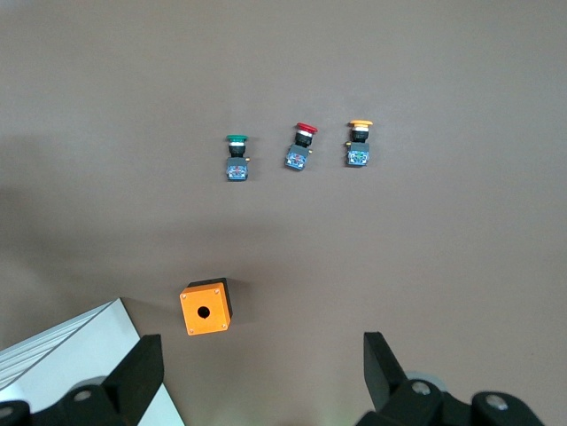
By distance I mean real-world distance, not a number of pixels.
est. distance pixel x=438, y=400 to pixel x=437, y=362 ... 67.2 centimetres
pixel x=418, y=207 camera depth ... 63.3 centimetres
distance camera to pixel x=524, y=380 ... 67.7 centimetres
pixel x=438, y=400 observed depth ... 9.9 centimetres
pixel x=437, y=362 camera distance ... 67.3 centimetres
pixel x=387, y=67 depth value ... 59.9 centimetres
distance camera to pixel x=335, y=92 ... 60.7 centimetres
